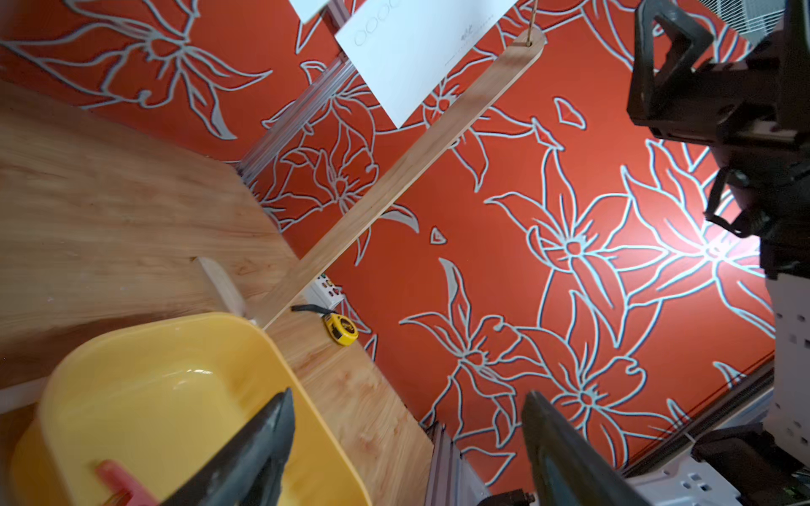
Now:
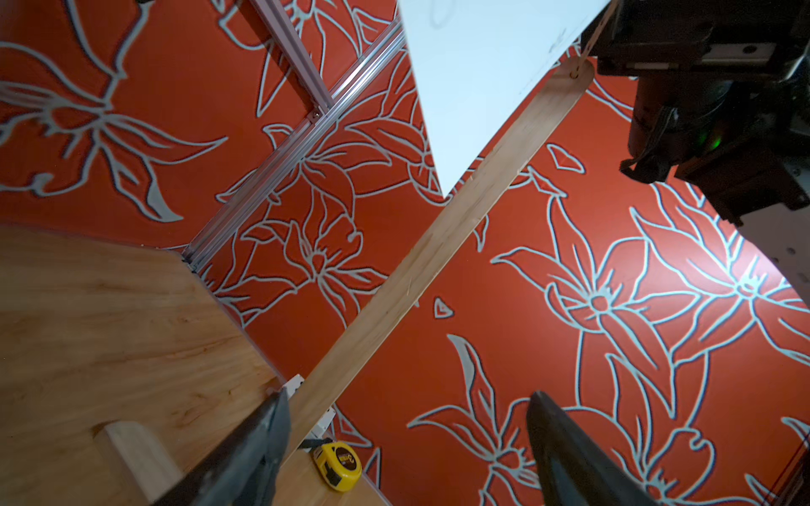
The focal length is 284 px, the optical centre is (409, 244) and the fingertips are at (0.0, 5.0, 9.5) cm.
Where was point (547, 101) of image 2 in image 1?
[504, 64]
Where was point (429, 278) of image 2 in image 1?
[401, 187]
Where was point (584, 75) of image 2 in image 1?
[539, 42]
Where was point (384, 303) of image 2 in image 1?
[368, 202]
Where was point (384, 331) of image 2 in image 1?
[365, 218]
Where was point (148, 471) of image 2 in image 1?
[222, 286]
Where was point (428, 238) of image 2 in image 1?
[403, 160]
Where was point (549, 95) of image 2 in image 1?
[504, 56]
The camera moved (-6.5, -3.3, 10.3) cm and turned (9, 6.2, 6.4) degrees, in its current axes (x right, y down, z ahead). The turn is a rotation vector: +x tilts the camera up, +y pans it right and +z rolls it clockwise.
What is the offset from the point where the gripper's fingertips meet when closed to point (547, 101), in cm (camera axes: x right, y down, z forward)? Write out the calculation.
Same point in image 1: (504, 64)
Lens distortion: small
Without the rotation = (504, 64) rotated by (-9, -6.2, -6.4) degrees = (449, 118)
Disparity in x = 449 - 547 = -98 px
Pixels from centre = 449 - 409 = 40 px
Depth = (focal length × move right - pixels from centre × move ahead) / disparity = (284 × (-6.5) - 40 × 10.3) / (-98) = (-1846 - 412) / (-98) = -2258 / (-98) = 23.0 cm
Right of the camera ≈ 11.2 cm
Down from the camera ≈ -10.9 cm
Offset = (right, down, depth) - fingertips = (11.2, -10.9, 23.0) - (0.0, 5.0, 9.5) = (11.2, -15.9, 13.5) cm
If I closed now, would that point be between the fingertips? no
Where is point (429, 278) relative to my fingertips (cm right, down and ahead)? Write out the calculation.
Same point in image 1: (401, 187)
Lens distortion: small
Without the rotation = (401, 187) rotated by (-9, -6.2, -6.4) degrees = (367, 235)
Disparity in x = 367 - 429 = -62 px
Pixels from centre = 367 - 409 = -42 px
Depth = (focal length × move right - pixels from centre × move ahead) / disparity = (284 × (-6.5) - (-42) × 10.3) / (-62) = (-1846 - (-432.6)) / (-62) = -1413.4 / (-62) = 22.8 cm
Right of the camera ≈ 1.6 cm
Down from the camera ≈ 2.5 cm
Offset = (right, down, depth) - fingertips = (1.6, 2.5, 22.8) - (0.0, 5.0, 9.5) = (1.6, -2.5, 13.3) cm
If I closed now, would that point be between the fingertips? no
